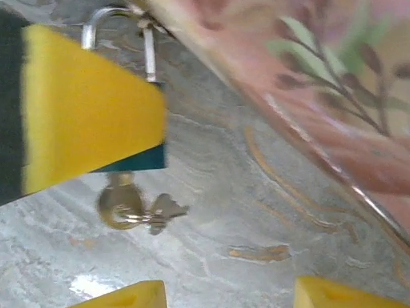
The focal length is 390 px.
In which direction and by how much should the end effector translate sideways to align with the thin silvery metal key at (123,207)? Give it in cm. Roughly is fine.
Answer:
3 to the left
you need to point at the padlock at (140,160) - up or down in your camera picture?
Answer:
up
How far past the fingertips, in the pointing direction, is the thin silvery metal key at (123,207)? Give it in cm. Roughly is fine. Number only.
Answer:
2
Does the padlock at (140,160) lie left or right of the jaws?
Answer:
left
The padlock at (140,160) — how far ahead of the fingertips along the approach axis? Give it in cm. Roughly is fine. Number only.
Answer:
2
